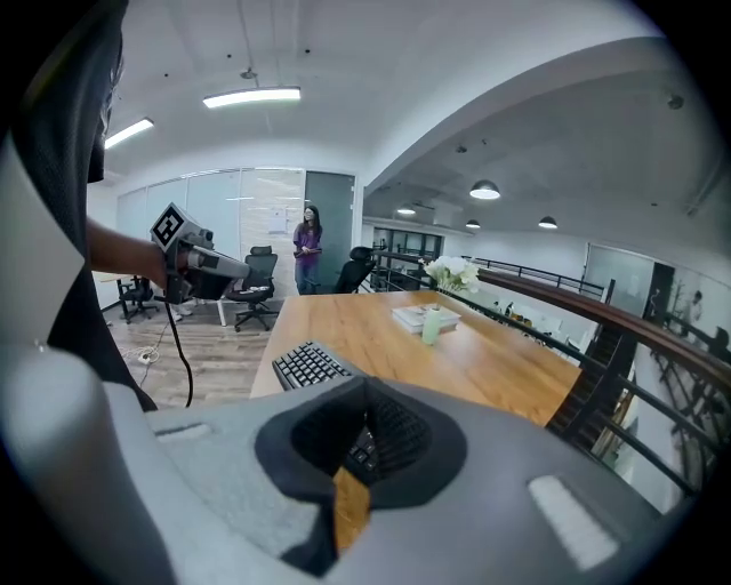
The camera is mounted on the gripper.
(1) I need to know: is the spot at [355, 208] over 20 feet from the camera? Write 1 for yes and 0 for no.
Solution: 0
(2) The spot at [396, 198]: more than 10 feet from the lens or not? Write 1 for yes and 0 for no.
Solution: 1
(3) What's the 3D distance the spot at [355, 208] to the spot at [359, 192]?
Solution: 1.0 feet
(4) Quick one: the spot at [441, 205] nearer the lens than the spot at [227, 199]? Write 1 for yes and 0 for no.
Solution: 0
(5) Tell me the distance from the viewpoint to the spot at [359, 192].
Solution: 9.7 feet
(6) Checking: how far is the spot at [219, 249] from my camera right now?
Solution: 8.1 feet
(7) What is the distance between the camera and the spot at [493, 150]?
Solution: 7.8 feet
